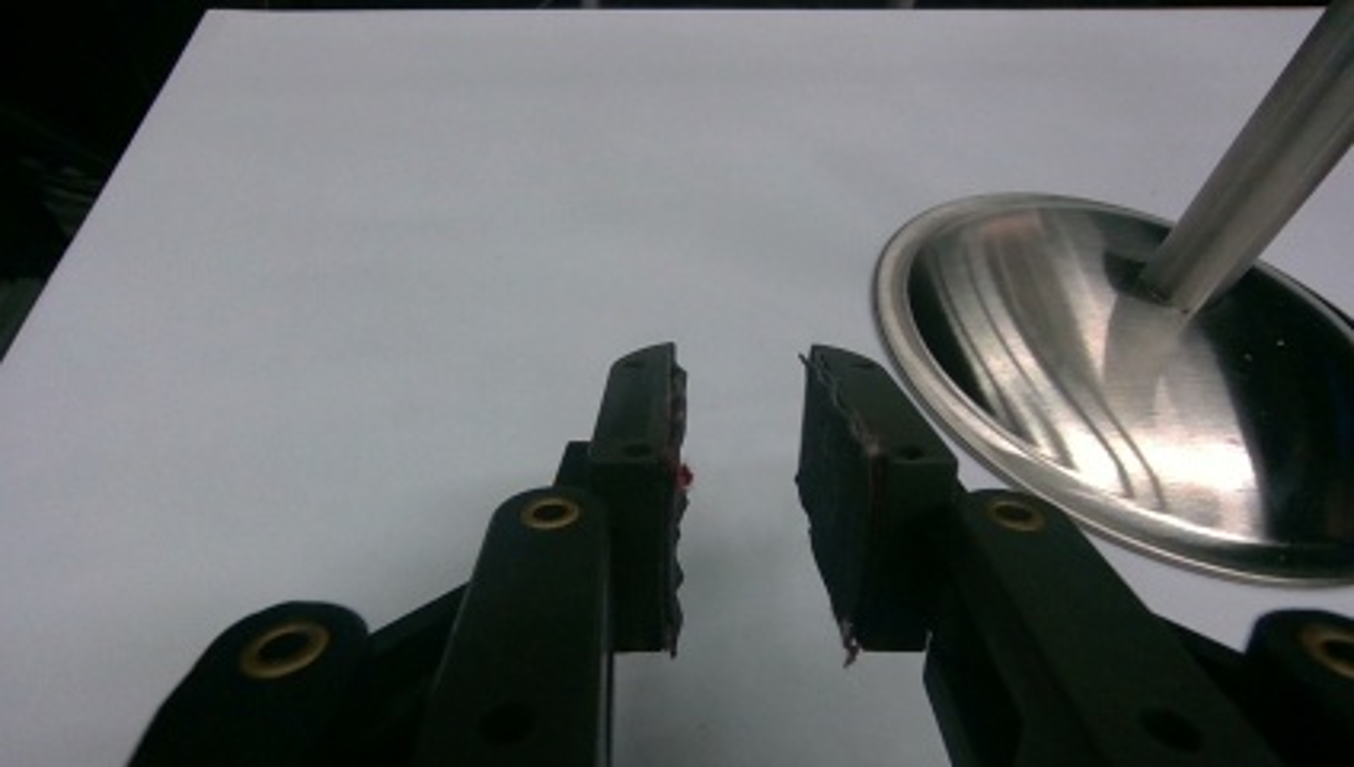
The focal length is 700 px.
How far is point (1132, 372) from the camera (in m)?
0.175
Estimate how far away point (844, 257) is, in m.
0.213
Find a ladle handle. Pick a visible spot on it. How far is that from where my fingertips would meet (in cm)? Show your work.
Where the fingertips would meet: at (738, 397), depth ~ 11.2 cm
Ladle handle: at (1291, 145), depth ~ 14.6 cm
Forward = object depth - fingertip depth = 14.6 - 11.2 = 3.4 cm
Right of the fingertips ~ 12.0 cm
Down from the fingertips ~ -5.3 cm
Distance = sqrt(forward**2 + right**2 + down**2) = sqrt(3.4**2 + 12.0**2 + (-5.3)**2) = 13.6 cm
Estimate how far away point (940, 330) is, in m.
0.185
